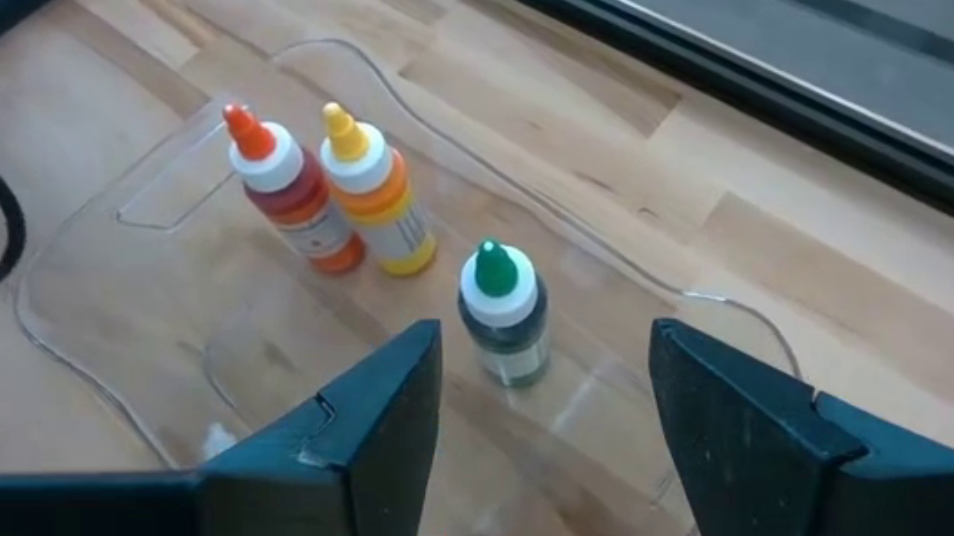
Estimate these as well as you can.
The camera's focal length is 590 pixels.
What sideways direction in this view does the yellow bottle seen at [366, 169] need to be moved for it to be in line with the gripper? Answer: Right.
Which lateral direction increases the gripper's distance from the orange bottle seen at [281, 174]? Answer: Right.
If the gripper moves 21 cm forward, will its fingertips undershoot the yellow bottle seen at [366, 169]? Answer yes or no. Answer: No.
